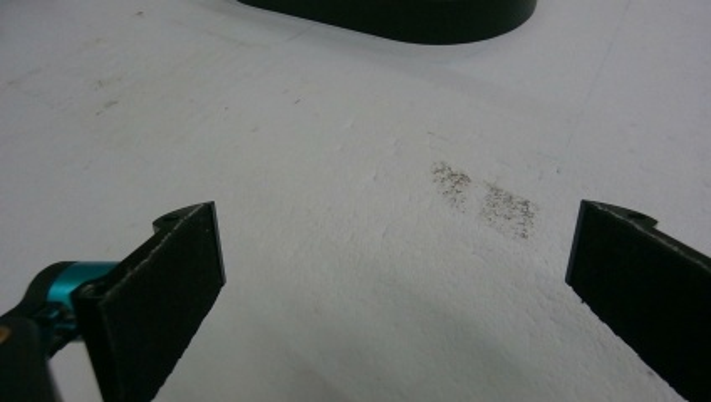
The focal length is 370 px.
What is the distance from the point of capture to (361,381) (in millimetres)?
121

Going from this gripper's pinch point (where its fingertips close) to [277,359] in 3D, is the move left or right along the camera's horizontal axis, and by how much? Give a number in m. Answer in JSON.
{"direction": "left", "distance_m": 0.036}

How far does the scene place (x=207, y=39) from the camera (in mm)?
287

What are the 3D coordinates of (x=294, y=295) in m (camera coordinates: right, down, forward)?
(-0.024, 0.037, 0.142)

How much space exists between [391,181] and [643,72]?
0.566 feet

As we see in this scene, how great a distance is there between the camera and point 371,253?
152 mm

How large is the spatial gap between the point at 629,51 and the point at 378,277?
225 millimetres

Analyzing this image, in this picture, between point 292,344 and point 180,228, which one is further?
point 292,344

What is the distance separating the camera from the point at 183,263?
78 millimetres

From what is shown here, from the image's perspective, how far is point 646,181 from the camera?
164 mm

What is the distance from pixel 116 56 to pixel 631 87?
1.165ft

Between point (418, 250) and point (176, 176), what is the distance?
13.0 centimetres

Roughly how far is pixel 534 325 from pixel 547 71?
0.546 feet

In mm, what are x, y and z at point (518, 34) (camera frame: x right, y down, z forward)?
(115, -117, 254)

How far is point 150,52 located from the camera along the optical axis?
280 mm

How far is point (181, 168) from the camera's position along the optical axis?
0.636 feet

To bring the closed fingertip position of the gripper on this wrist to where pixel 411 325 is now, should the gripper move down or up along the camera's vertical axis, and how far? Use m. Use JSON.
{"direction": "down", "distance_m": 0.039}

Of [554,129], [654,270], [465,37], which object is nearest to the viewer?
[654,270]

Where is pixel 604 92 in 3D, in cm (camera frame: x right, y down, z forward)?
(14.2, -6.1, 20.6)

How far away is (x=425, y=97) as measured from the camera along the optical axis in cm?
21.6

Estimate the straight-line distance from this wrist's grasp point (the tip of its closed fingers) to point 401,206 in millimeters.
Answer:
55

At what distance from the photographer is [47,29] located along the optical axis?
1.069 feet

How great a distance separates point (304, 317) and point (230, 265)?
0.041m

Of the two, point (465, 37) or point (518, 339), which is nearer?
point (518, 339)

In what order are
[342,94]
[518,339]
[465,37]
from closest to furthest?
1. [518,339]
2. [342,94]
3. [465,37]

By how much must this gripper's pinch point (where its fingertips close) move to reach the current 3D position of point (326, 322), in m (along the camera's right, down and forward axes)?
(-0.020, 0.039, 0.022)

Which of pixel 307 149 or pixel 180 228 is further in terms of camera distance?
pixel 307 149
